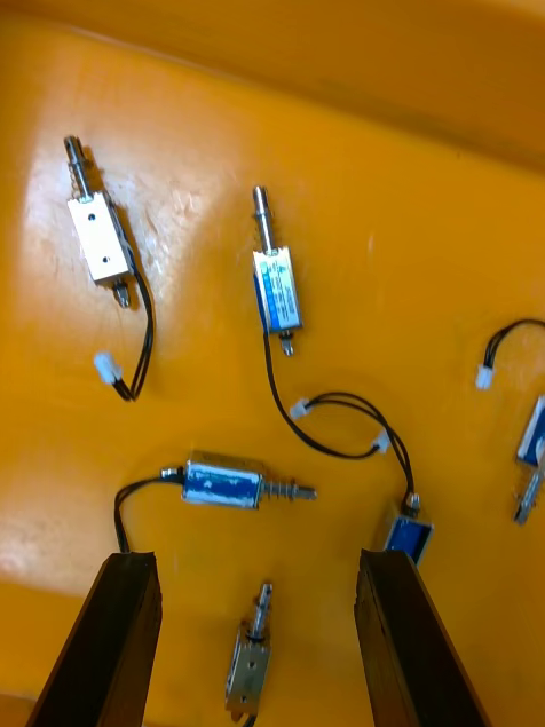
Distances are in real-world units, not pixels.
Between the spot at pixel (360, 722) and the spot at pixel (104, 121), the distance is 10.8 inches.
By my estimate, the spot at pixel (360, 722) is 8.1 inches from the camera.
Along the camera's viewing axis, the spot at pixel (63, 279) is 6.7 inches out.
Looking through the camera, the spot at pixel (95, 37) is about 6.3 inches away.
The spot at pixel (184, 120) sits 6.5 inches from the camera.
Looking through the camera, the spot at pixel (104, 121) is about 6.4 inches away.
